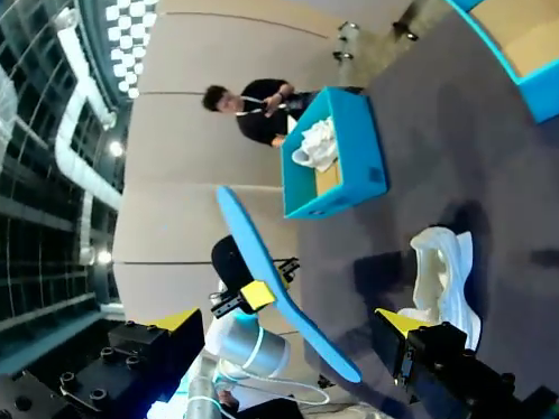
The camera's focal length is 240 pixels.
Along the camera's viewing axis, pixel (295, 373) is 74.8 inches out.
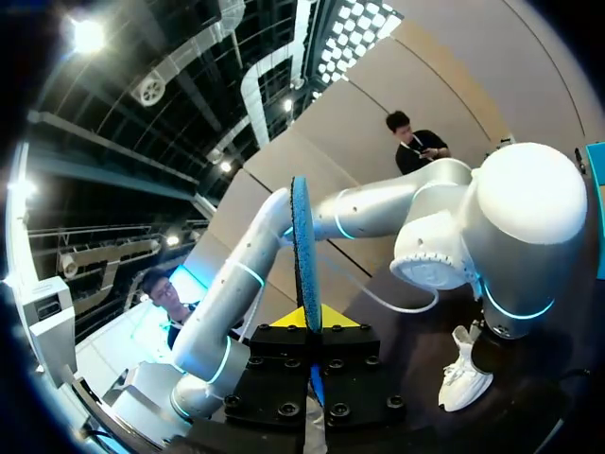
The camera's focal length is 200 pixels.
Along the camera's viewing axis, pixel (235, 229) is 70.9 inches out.
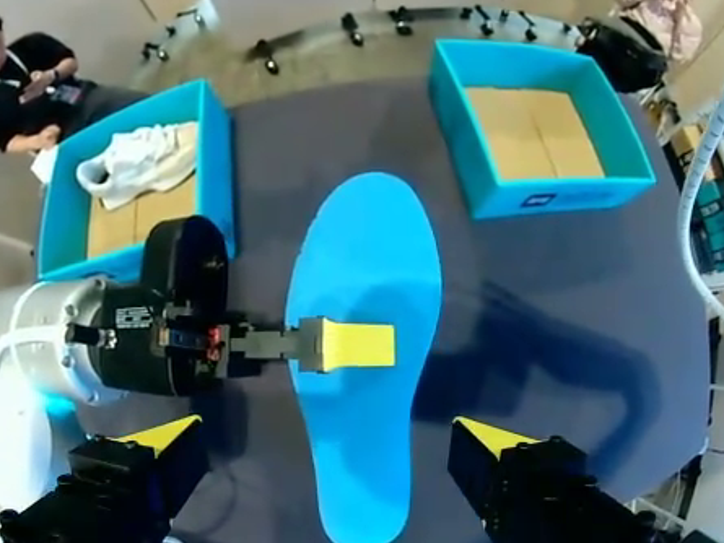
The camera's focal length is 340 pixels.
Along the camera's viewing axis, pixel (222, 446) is 19.5 inches out.
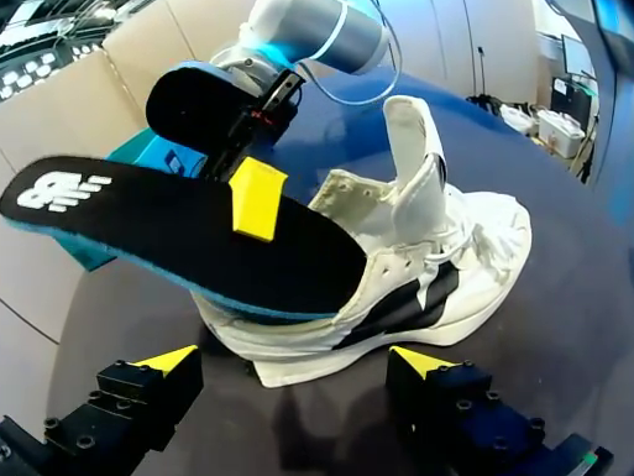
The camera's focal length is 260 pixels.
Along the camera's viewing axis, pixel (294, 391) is 7.4 inches out.
